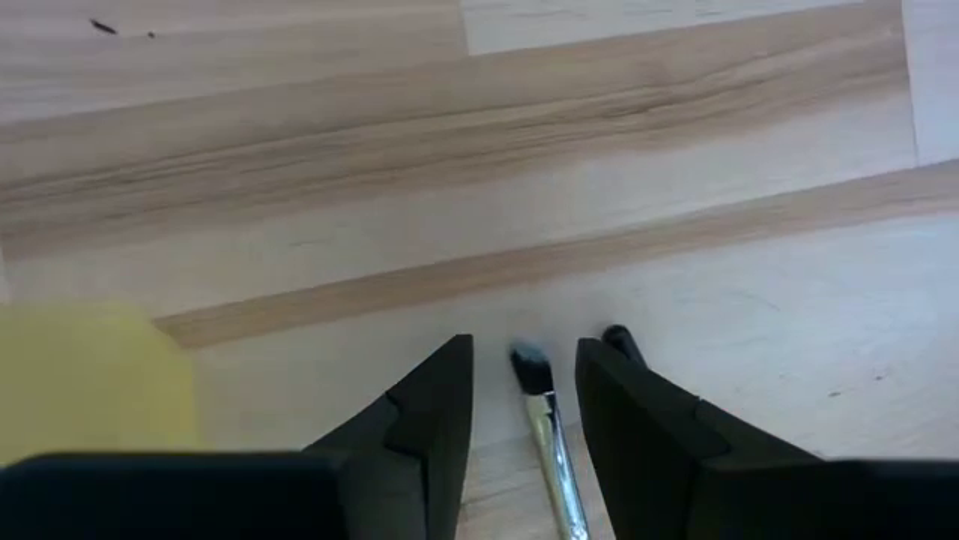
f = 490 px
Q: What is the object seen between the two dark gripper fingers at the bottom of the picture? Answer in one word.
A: Paintbrush
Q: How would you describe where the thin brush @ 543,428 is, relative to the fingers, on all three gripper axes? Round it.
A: right: 0 cm; down: 2 cm; back: 0 cm
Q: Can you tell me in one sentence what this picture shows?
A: Two black gripper fingers are positioned over a light wooden surface with a paintbrush between them, a dark rod-like object partly hidden behind the right finger, and something yellow at the left edge.
